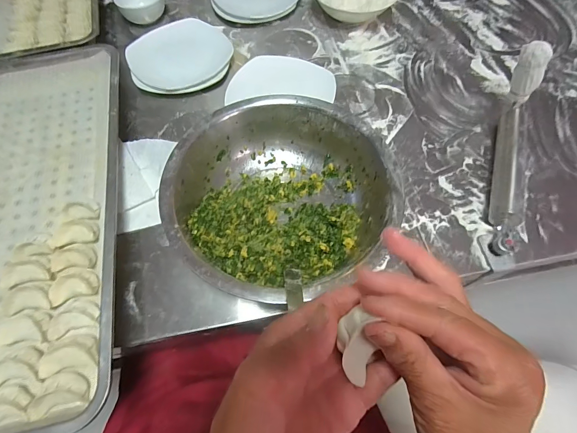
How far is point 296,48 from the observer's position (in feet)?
2.122

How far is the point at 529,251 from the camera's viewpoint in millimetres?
447

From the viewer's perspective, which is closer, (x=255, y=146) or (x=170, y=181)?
(x=170, y=181)

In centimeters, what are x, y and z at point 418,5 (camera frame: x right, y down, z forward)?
(28.8, -46.9, 70.9)

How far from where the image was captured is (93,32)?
589mm

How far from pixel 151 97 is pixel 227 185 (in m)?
0.250

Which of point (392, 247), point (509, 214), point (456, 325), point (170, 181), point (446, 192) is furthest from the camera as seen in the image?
point (446, 192)

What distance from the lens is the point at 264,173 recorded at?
502 mm

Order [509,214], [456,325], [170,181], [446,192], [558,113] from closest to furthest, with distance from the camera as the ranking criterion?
[456,325] < [170,181] < [509,214] < [446,192] < [558,113]

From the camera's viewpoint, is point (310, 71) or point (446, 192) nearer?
point (446, 192)

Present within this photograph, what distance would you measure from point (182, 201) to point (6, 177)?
318mm

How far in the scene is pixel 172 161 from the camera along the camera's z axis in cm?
40.6

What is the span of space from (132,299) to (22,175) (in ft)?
0.948

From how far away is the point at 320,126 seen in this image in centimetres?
47.0

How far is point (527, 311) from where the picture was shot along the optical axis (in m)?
1.314

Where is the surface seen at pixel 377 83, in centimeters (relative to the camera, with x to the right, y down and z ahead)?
(16.3, -24.5, 59.1)

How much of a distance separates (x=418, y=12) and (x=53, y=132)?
769 millimetres

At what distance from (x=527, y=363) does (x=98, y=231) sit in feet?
1.498

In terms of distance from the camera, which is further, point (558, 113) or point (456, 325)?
point (558, 113)

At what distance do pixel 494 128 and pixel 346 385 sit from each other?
506 millimetres

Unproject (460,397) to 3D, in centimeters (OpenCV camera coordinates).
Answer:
(9.1, 9.5, 18.2)

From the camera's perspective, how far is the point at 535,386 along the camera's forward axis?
0.575ft

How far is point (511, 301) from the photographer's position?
1353 millimetres
